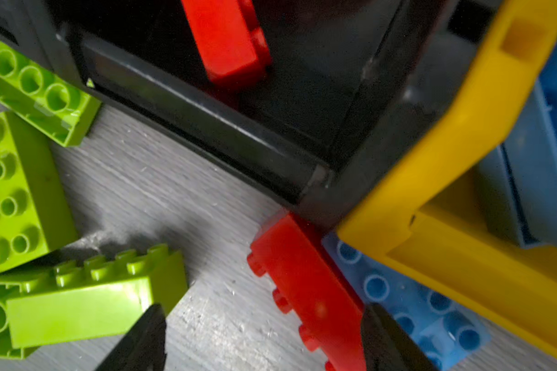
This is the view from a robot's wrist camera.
The arm's lateral step to align the jaws with the yellow bin @ column 512, row 94 is 4.5 cm right.
The lateral offset of the blue brick @ column 416, row 308 from the gripper fingertips is 5.7 cm right.
To be in line with the red brick @ column 312, row 303, the fingertips should slide 1.7 cm right.
Along the tool axis, the blue brick @ column 416, row 308 sits beyond the tool tip by 1.5 cm.
The remaining forward travel before the fingers are even with the red brick @ column 312, row 303 is 1.3 cm.
